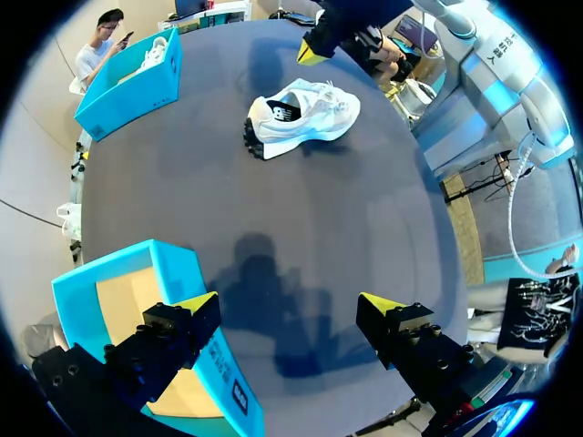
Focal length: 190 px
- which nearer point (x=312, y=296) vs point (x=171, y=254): Point (x=171, y=254).
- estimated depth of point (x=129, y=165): 322 mm.
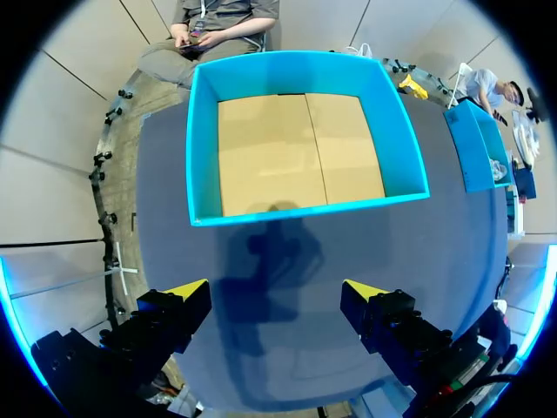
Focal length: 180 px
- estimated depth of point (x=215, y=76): 276 mm.
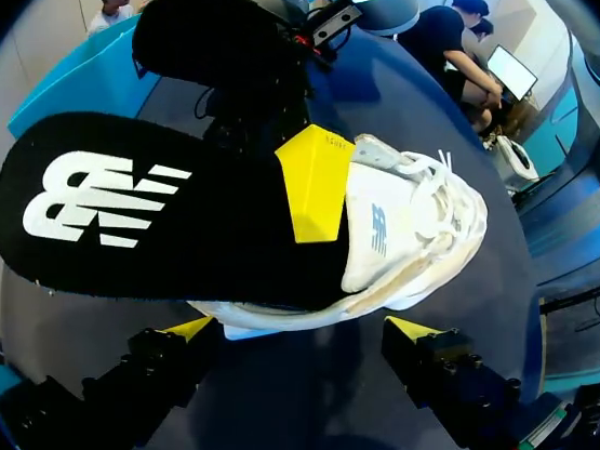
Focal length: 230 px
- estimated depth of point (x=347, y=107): 307 mm.
